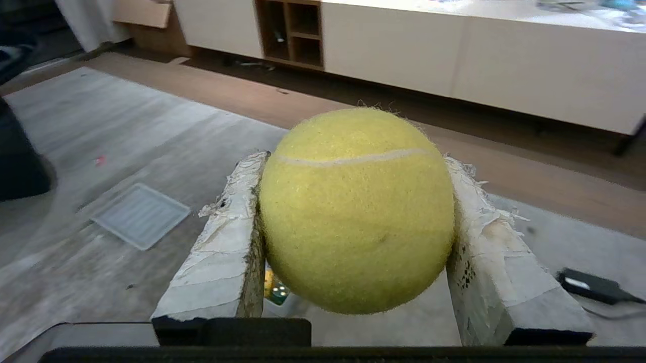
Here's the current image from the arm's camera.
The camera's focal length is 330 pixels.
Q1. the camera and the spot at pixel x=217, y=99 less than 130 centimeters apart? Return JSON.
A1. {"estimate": false}

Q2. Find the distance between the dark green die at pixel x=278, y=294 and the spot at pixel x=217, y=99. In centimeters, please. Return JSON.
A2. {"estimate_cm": 118.2}

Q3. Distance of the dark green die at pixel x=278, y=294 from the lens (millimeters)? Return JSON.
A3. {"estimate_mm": 736}

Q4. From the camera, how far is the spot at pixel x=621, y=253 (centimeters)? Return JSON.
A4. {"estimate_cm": 85.0}

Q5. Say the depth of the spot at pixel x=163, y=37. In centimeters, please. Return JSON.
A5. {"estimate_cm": 203.8}

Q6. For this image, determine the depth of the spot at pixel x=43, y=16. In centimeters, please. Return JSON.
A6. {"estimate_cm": 196.9}

